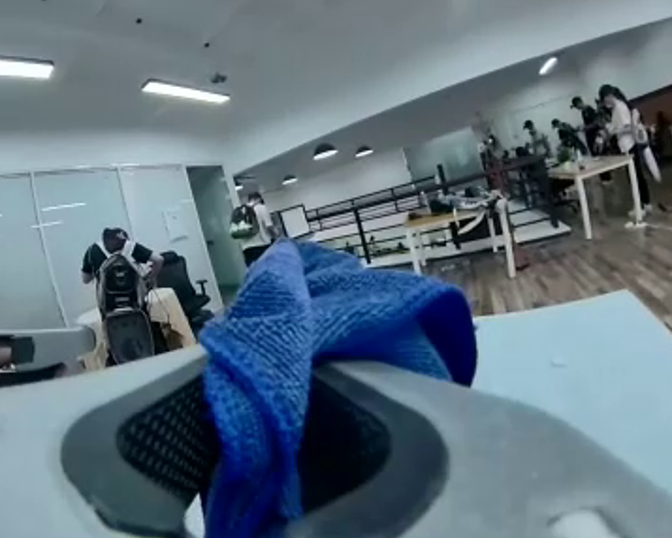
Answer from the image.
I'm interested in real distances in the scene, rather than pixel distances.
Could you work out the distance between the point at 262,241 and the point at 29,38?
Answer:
11.5 ft
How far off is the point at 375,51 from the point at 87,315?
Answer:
15.3 ft
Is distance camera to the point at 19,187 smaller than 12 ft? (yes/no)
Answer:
Yes
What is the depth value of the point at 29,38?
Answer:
3.5 ft
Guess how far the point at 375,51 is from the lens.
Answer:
10.5 ft
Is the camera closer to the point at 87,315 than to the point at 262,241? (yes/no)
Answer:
Yes
